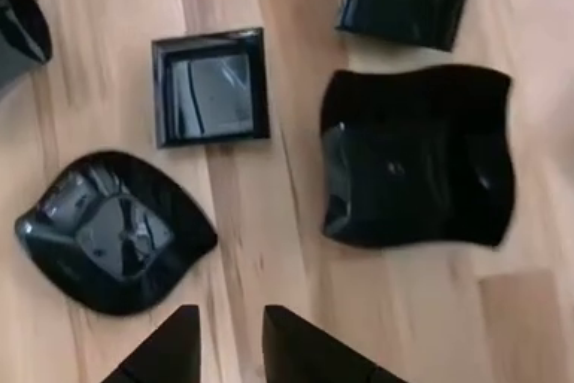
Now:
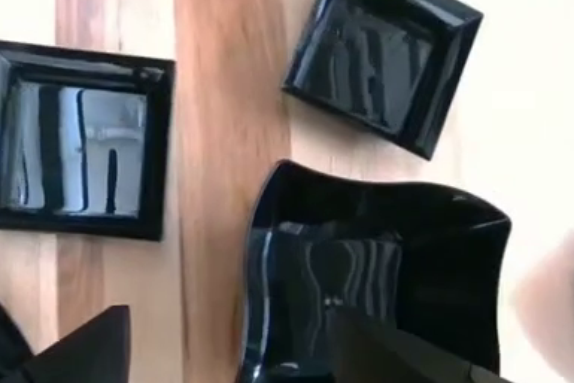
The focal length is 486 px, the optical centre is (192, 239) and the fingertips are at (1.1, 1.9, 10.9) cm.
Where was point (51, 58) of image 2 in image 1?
[188, 44]
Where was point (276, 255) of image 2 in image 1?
[347, 137]
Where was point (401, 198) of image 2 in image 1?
[424, 79]
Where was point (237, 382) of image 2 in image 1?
[327, 213]
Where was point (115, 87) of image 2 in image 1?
[228, 53]
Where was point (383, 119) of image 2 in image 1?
[411, 31]
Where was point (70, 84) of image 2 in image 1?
[201, 57]
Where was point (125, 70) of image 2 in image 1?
[233, 42]
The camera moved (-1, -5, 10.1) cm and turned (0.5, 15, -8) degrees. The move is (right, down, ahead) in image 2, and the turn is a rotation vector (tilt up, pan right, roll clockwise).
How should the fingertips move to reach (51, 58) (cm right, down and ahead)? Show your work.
Match in image 1: (188, 44)
Lens distortion: small
With the camera's turn undone = (188, 44) rotated by (-0.5, -15, 8) degrees = (86, 36)
Parallax in x = 86 - 51 = 35 px
Pixels from centre = 86 - 192 = -106 px
Depth = (focal length * move right - pixels from centre * move ahead) / parallax = (486 * (-1) - (-106) * 10.1) / 35 = (-486 - (-1070.6)) / 35 = 584.6 / 35 = 16.7 cm
Right of the camera = (x - centre x) * depth / focal length = (51 - 192) * 16.7 / 486 = -4.8 cm
Down from the camera = (y - centre y) * depth / focal length = (58 - 239) * 16.7 / 486 = -6.2 cm
From the fingertips = (right, down, depth) - fingertips = (-4.8, -6.2, 16.7) - (1.1, 1.9, 10.9) = (-5.9, -8.1, 5.8) cm
Between the fingers? no
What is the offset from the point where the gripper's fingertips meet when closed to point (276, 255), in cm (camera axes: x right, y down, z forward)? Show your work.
Match in image 1: (347, 137)
Lens distortion: small
With the camera's turn undone = (347, 137) rotated by (-0.5, -15, 8) degrees = (227, 159)
Parallax in y = 159 - 255 = -96 px
Pixels from centre = 159 - 239 = -80 px
Depth = (focal length * move down - pixels from centre * move ahead) / parallax = (486 * (-5) - (-80) * 10.1) / (-96) = (-2430 - (-808)) / (-96) = -1622 / (-96) = 16.9 cm
Right of the camera = (x - centre x) * depth / focal length = (276 - 192) * 16.9 / 486 = 2.9 cm
Down from the camera = (y - centre y) * depth / focal length = (255 - 239) * 16.9 / 486 = 0.6 cm
From the fingertips = (right, down, depth) - fingertips = (2.9, 0.6, 16.9) - (1.1, 1.9, 10.9) = (1.8, -1.3, 6.0) cm
Between the fingers? no
